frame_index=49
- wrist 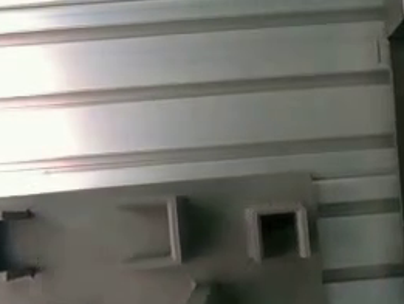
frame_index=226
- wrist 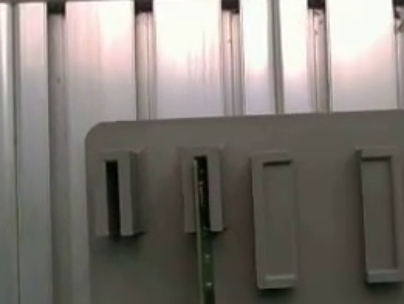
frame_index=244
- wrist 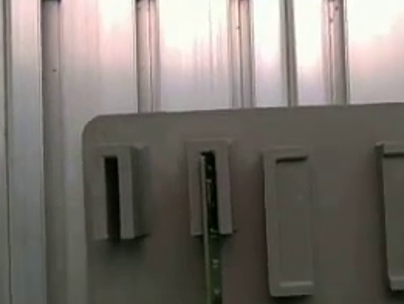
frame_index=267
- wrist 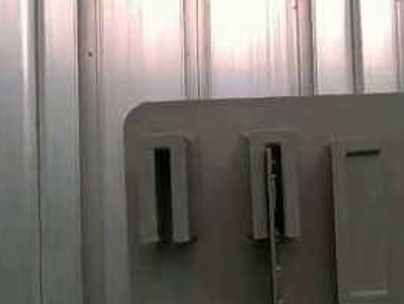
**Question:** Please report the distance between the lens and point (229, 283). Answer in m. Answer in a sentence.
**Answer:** Measured from the camera, point (229, 283) is 0.219 m away.

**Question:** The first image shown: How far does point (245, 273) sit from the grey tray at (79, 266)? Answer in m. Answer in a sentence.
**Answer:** The 3D distance between the grey tray at (79, 266) and point (245, 273) comes to 0.098 m.

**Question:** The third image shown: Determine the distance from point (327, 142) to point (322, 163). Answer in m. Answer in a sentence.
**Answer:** Taking depth into account, point (327, 142) and point (322, 163) are 0.009 m apart.

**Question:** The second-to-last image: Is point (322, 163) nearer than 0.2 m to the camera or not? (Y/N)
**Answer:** N

